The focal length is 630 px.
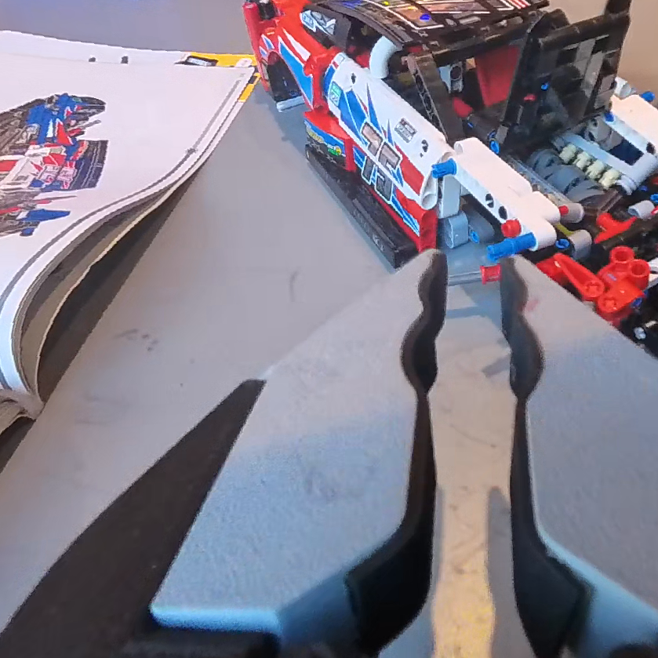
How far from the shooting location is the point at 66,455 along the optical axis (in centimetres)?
22.9

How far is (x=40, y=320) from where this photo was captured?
0.245 metres

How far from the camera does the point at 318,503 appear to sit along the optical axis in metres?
0.078

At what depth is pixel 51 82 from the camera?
411mm

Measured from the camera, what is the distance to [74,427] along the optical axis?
0.236 metres
